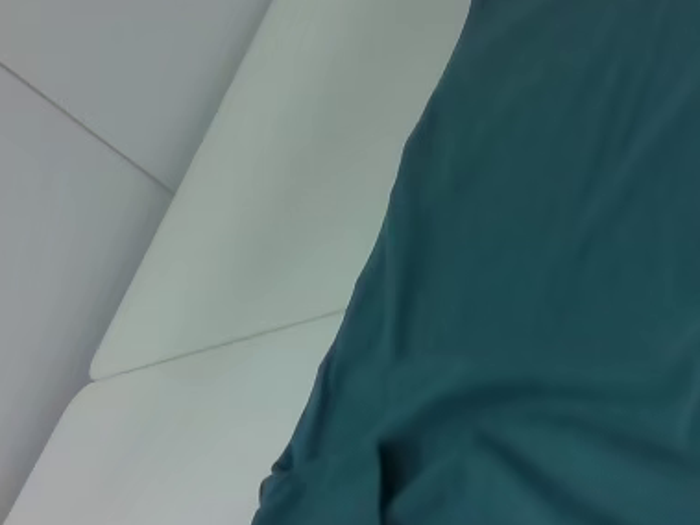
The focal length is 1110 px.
The surface at [647, 24] appears at a camera distance of 585 mm.
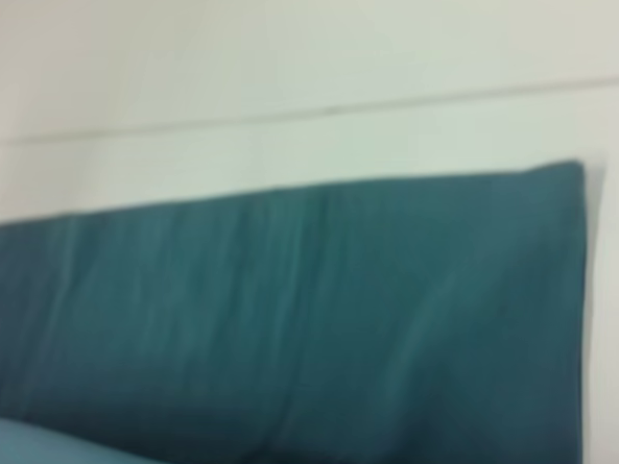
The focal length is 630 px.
The shirt located at [287, 327] appears at a camera distance of 369 mm.
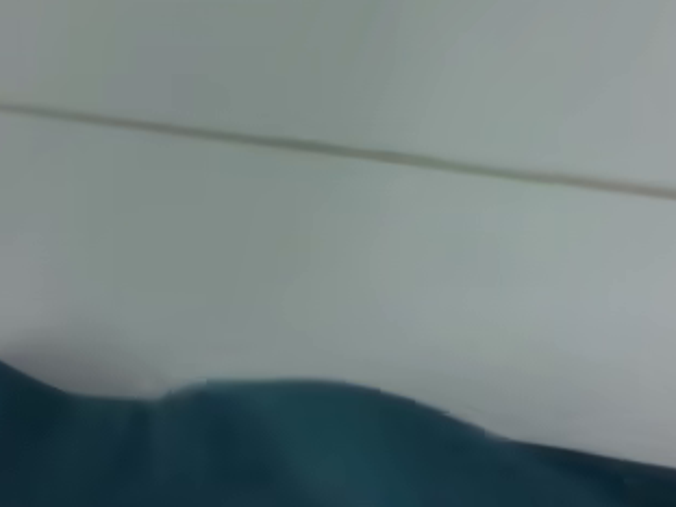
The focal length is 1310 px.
The surface at [468, 434] appears at a camera distance of 298 mm.
